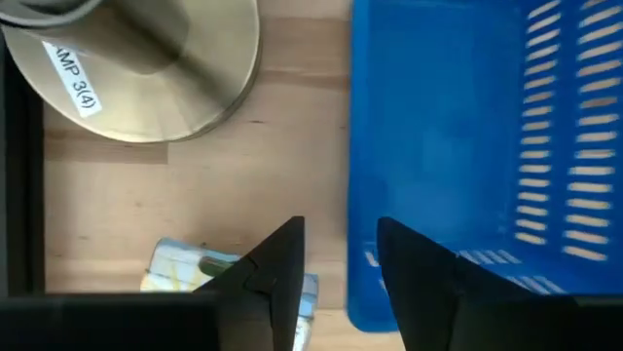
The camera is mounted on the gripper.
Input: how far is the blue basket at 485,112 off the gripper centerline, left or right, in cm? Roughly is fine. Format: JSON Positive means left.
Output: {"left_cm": -8}
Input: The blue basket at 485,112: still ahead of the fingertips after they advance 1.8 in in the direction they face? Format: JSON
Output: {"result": true}
